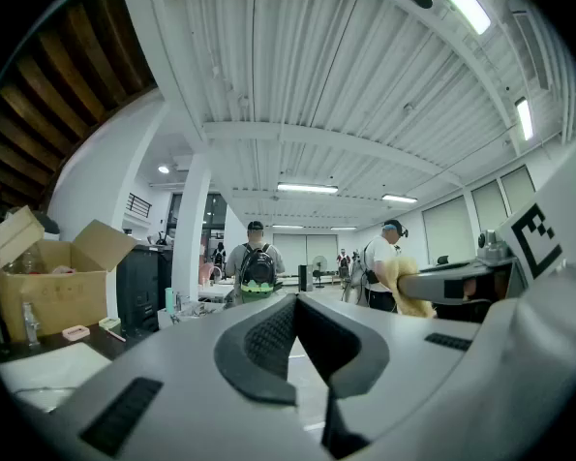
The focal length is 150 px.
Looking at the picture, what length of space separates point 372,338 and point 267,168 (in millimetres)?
2750

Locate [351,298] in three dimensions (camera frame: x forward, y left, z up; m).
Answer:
(1.373, -0.657, -0.716)

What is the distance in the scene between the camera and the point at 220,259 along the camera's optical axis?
4.755 m

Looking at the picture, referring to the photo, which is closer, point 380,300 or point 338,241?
point 380,300

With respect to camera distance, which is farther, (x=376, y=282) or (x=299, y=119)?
(x=299, y=119)

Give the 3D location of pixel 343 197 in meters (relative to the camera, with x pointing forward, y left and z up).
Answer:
(3.469, -1.386, 0.837)

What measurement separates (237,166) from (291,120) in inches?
51.38

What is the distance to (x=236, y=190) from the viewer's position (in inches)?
127.56

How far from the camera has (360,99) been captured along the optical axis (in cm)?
114.8

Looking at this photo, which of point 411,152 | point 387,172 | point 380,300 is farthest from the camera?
point 387,172

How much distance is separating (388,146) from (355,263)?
191.8 centimetres

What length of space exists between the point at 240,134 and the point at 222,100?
45.2 cm

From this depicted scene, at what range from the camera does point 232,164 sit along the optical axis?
2332mm

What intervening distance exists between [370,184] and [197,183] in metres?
3.271

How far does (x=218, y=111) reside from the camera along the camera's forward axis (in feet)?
4.396

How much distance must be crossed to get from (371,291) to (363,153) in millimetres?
1788

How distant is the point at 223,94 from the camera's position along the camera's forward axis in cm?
112.8

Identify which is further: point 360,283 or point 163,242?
point 163,242

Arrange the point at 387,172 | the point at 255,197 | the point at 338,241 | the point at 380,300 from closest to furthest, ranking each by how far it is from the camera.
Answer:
the point at 380,300 < the point at 387,172 < the point at 255,197 < the point at 338,241

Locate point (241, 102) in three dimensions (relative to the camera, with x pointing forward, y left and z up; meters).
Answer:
(1.235, 0.520, 1.391)

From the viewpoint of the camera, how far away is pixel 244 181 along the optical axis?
291.8cm

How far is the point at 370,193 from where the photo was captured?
10.838 feet

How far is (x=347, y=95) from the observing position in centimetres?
112.8
